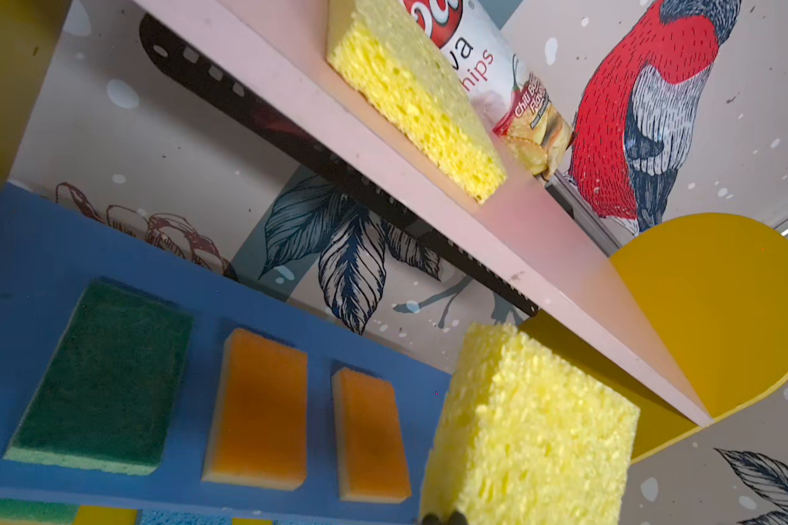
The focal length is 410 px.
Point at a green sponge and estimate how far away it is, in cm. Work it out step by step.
Pixel: (106, 376)
Edges: (79, 469), (125, 287)
Span in the image = sqrt((125 - 79)**2 + (469 - 287)**2) = 188 px
True span ~ 11.9 cm
Depth = focal length * true span / span in the image = 410 * 11.9 / 188 = 26.0 cm
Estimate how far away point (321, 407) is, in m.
0.393
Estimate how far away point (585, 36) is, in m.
0.421
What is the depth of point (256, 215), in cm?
47.3
